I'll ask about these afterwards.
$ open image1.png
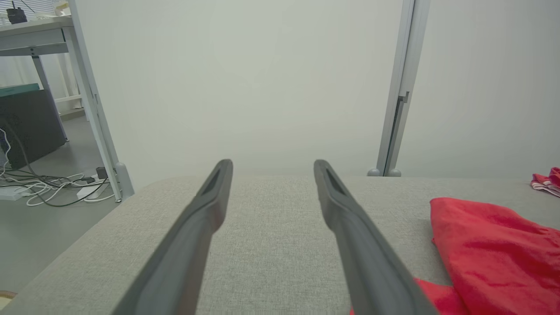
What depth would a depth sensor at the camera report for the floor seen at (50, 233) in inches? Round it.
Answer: Roughly 34 in from the viewpoint.
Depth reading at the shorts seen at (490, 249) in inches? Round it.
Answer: The depth is 8 in.
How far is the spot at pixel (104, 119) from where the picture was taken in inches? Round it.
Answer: I'd estimate 30 in.
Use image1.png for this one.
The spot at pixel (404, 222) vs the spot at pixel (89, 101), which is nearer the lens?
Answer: The spot at pixel (404, 222) is closest.
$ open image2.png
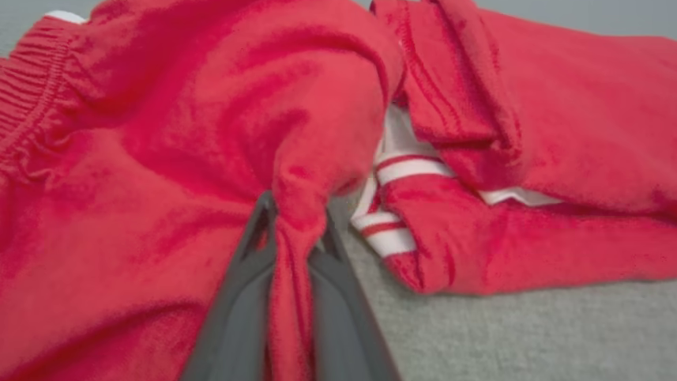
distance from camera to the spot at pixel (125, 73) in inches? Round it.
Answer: Its depth is about 6 in.
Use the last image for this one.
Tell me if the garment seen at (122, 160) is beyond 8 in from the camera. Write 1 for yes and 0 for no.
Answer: 0
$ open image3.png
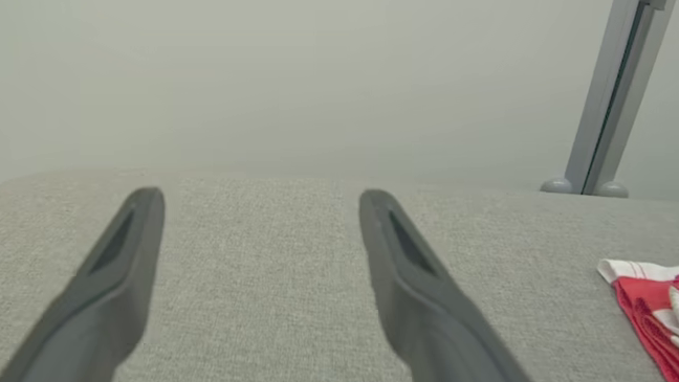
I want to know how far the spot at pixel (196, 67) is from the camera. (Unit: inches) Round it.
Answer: Approximately 27 in.
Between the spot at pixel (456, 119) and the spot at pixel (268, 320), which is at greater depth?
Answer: The spot at pixel (456, 119).
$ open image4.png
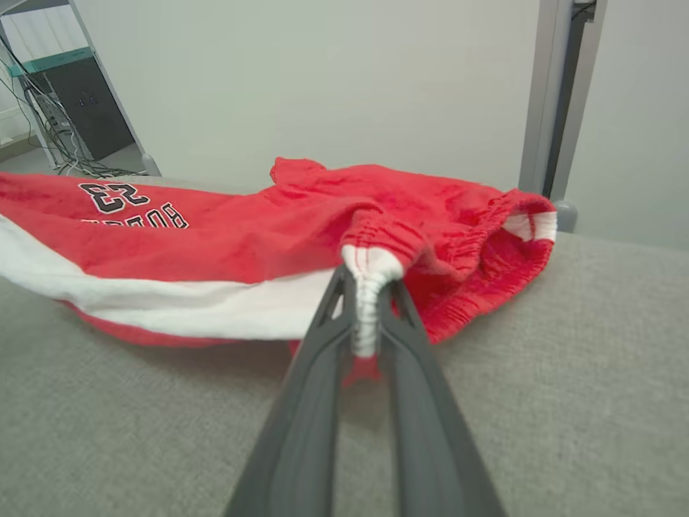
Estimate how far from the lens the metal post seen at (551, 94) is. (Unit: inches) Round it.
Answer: It's 17 in away.
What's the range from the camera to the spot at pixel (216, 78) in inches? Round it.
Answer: I'd say 28 in.
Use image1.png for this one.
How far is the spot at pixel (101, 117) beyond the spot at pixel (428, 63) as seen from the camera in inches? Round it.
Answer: The spot at pixel (101, 117) is 7 in farther back.
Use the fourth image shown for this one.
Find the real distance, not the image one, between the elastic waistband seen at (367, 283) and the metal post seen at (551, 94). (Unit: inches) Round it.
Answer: approx 19 in
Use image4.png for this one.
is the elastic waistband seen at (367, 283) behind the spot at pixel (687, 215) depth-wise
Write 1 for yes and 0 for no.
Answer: 0
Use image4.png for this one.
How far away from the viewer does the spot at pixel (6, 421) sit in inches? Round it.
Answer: I'd say 7 in.
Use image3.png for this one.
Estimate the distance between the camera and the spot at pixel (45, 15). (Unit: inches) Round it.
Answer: Close to 26 in.
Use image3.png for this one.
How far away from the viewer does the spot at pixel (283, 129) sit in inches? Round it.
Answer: It's about 29 in away.
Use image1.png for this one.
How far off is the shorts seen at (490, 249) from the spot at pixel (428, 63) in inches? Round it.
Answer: ~23 in
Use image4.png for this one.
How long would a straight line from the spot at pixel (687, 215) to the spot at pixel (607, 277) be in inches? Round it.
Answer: approx 14 in
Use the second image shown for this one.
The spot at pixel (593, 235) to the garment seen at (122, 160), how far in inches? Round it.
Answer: Approximately 7 in.
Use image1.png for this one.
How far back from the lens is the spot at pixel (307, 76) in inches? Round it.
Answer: Looks like 25 in.
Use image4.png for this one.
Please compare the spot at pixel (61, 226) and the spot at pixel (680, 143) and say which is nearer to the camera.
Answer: The spot at pixel (61, 226) is closer to the camera.
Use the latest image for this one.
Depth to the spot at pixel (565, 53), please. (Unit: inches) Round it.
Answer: That's 15 in.
